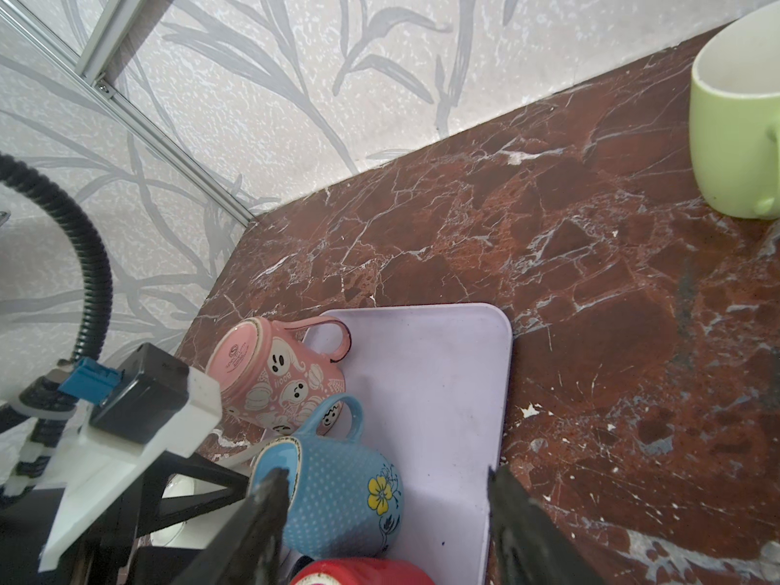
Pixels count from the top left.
Must the green mug near 751,106 go left or right to be in the horizontal centre of the picture?
left

Which direction, right or left, would a robot push the green mug near 751,106 to get it to the pink mug near 277,379?
left

Is the tray near 426,362 positioned on the right or on the left of the green mug near 751,106, as seen in the image?
left

To narrow the gripper's gap from the blue mug near 345,490, is a move to the left or to the right needed?
left

In the camera image, is the blue mug near 345,490 up or down from the green mug near 751,106?
down

If the gripper travels 3.4 in the way it's pointing, do its fingertips pass the point level with the pink mug near 277,379?
no

The green mug near 751,106 doesn't move, so does the pink mug near 277,379 have to travel farther from the camera or closer to the camera to get to it?
closer

